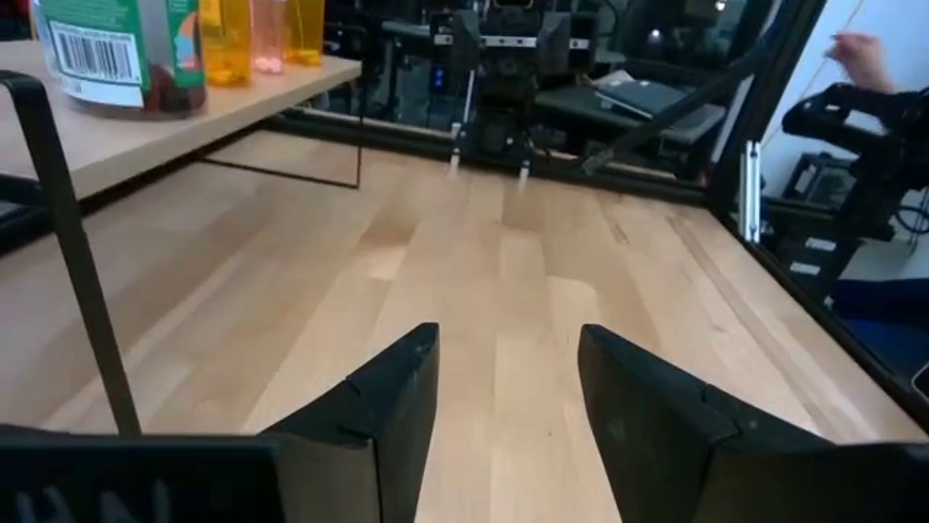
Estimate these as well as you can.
Operator: Should the jaws be shifted right to match up with the thin black leg near (26,92)? Answer yes or no.
Robot: No
Operator: how far forward along the gripper's axis is the thin black leg near (26,92) relative to the finger tips
Answer in a sentence.
Robot: I'd say 61 mm.
